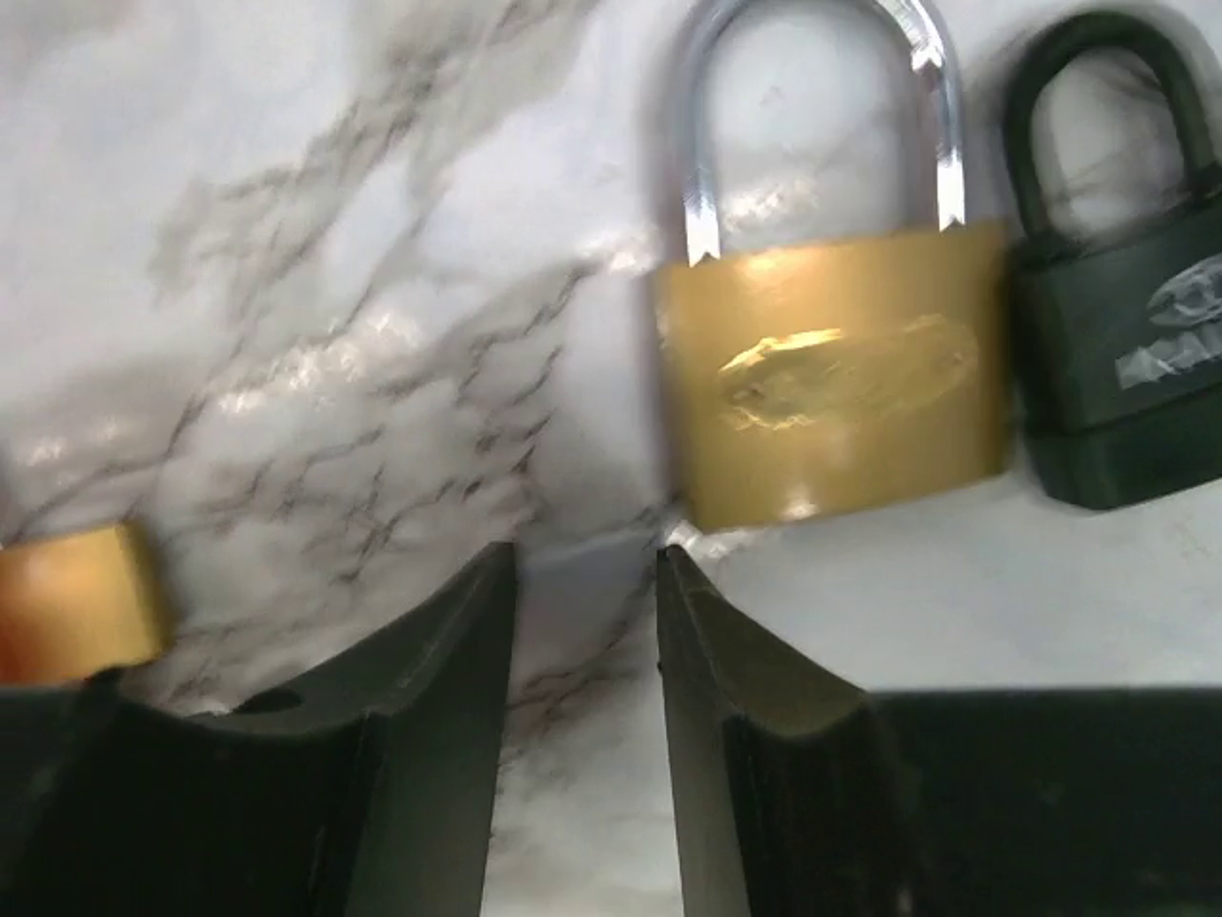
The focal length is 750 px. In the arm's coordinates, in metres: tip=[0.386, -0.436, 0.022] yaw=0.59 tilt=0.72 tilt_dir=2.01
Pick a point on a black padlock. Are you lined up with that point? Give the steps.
Black padlock: pixel (1117, 314)
Going straight down, the gripper lands at: (582, 554)
Gap right in the image: about 0.094 m
Gap up in the image: about 0.048 m
Image right, in the arm's axes = (cos(yaw), sin(yaw)) = (cos(0.59), sin(0.59)) = (0.831, 0.556)
Image up, in the arm's axes = (-sin(yaw), cos(yaw)) = (-0.556, 0.831)
Move = gap right * image right + gap up * image up = 0.094 * (0.831, 0.556) + 0.048 * (-0.556, 0.831) = (0.051, 0.092) m
Goal = tip + move = (0.386, -0.436) + (0.051, 0.092) = (0.437, -0.344) m
Length of the move = sqrt(0.051^2 + 0.092^2) = 0.105 m
Lined up (within 0.02 m)? 0.105 >= 0.02, so no
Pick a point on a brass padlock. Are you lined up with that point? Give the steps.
Brass padlock: pixel (837, 383)
Going straight down, the gripper lands at: (582, 554)
Gap right in the image: about 0.046 m
Gap up in the image: about 0.036 m
Image right, in the arm's axes = (cos(yaw), sin(yaw)) = (cos(0.59), sin(0.59)) = (0.831, 0.556)
Image up, in the arm's axes = (-sin(yaw), cos(yaw)) = (-0.556, 0.831)
Move = gap right * image right + gap up * image up = 0.046 * (0.831, 0.556) + 0.036 * (-0.556, 0.831) = (0.018, 0.055) m
Goal = tip + move = (0.386, -0.436) + (0.018, 0.055) = (0.404, -0.381) m
Length of the move = sqrt(0.018^2 + 0.055^2) = 0.058 m
Lined up (within 0.02 m)? 0.058 >= 0.02, so no
